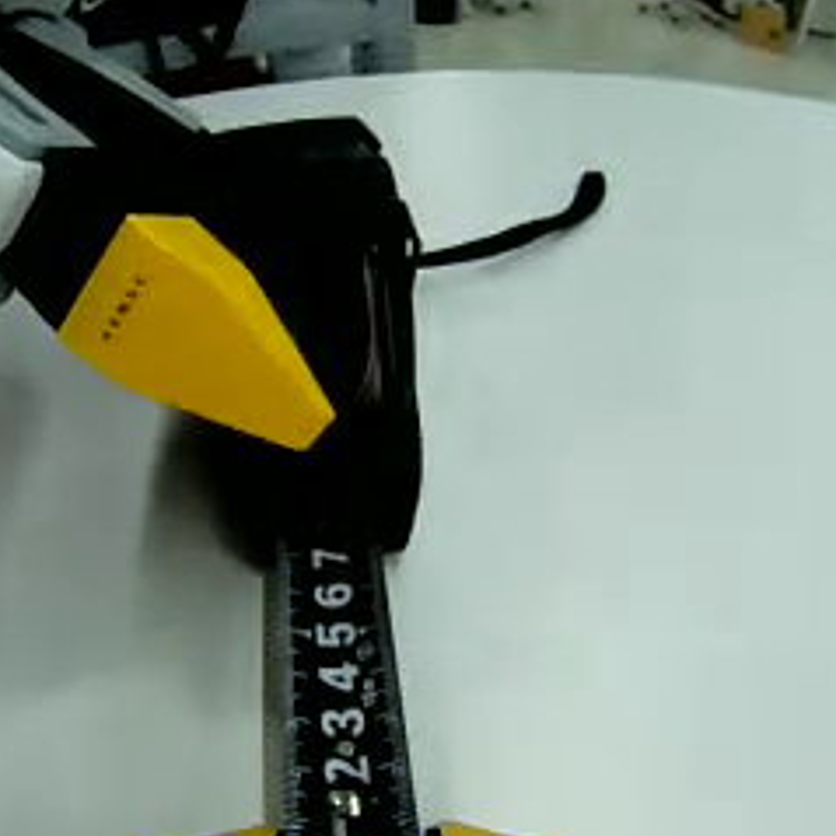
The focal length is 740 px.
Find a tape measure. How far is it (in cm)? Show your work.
Pixel: (330, 673)
Edges: (274, 725), (400, 713)
Size in the image = √((400 - 274)² + (725 - 713)²) = 127 px
Actual size ≈ 2.2 cm
Distance = focal length · actual size / size in the image = 740 · 2.2 / 127 = 12.8 cm
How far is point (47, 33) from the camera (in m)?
0.16
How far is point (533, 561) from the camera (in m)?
0.18
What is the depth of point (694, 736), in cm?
13.9
